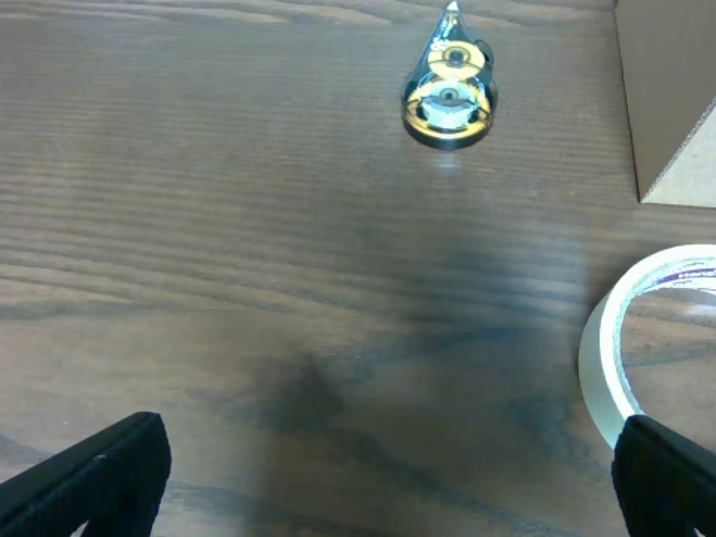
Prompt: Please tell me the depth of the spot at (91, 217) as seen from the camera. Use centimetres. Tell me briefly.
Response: Around 23.5 cm.

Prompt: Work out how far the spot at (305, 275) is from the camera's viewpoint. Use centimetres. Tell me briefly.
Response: Close to 21.0 cm.

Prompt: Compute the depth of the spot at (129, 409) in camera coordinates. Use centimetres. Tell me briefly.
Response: The depth is 19.2 cm.

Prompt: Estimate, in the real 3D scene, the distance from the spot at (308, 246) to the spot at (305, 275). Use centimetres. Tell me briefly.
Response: approx 1.4 cm

